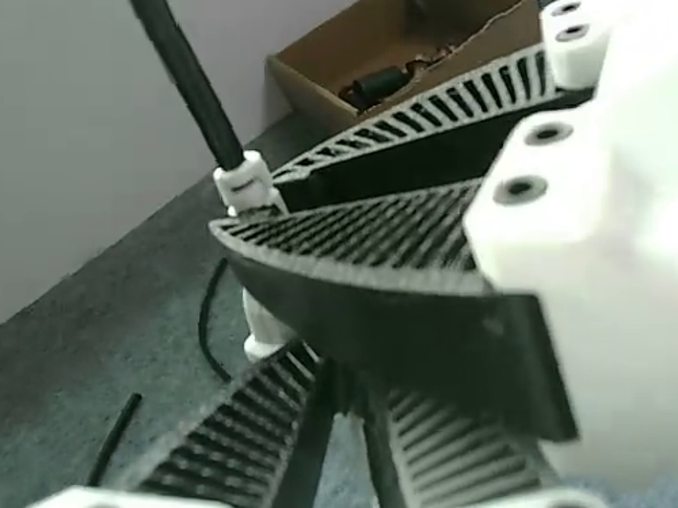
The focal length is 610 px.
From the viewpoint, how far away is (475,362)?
7.1 cm

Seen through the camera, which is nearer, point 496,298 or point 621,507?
point 496,298

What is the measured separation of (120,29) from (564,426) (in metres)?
0.430

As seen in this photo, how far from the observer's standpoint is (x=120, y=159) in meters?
0.459

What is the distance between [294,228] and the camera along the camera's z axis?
96 mm

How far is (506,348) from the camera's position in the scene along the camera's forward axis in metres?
0.067

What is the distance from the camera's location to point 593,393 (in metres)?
0.066

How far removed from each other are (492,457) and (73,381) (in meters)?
0.358

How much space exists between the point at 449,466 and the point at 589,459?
0.69 inches

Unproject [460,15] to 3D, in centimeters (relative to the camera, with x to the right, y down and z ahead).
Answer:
(9.5, -18.6, 46.9)

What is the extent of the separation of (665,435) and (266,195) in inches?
2.85

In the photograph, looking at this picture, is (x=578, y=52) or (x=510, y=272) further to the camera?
(x=578, y=52)

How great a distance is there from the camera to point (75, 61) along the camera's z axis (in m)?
0.417

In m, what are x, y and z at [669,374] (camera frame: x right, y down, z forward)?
(0.033, 0.012, 0.060)

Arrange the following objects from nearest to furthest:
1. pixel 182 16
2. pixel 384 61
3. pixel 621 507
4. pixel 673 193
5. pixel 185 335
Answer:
pixel 673 193
pixel 621 507
pixel 185 335
pixel 182 16
pixel 384 61

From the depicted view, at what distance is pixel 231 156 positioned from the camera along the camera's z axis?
106 millimetres

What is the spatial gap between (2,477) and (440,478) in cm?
35.1

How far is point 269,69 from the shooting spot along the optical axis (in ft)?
1.602

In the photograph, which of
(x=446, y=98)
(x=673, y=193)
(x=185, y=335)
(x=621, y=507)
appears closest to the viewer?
(x=673, y=193)

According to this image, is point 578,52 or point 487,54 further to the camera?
point 487,54

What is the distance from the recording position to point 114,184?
46.5 cm

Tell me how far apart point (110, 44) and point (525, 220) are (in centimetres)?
42.8

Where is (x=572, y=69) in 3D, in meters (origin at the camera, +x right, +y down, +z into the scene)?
(0.035, -0.028, 0.089)
